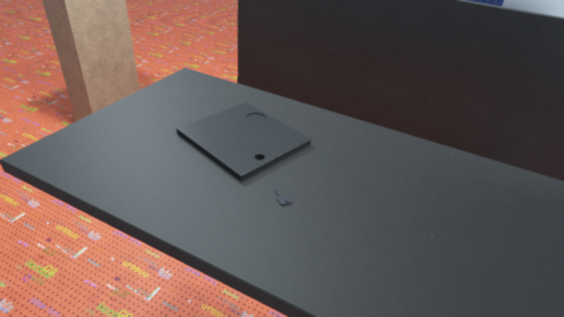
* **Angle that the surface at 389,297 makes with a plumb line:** 90 degrees
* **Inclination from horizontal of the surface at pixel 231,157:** 0 degrees
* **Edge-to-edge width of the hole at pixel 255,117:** 4 centimetres
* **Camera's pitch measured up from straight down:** 54 degrees
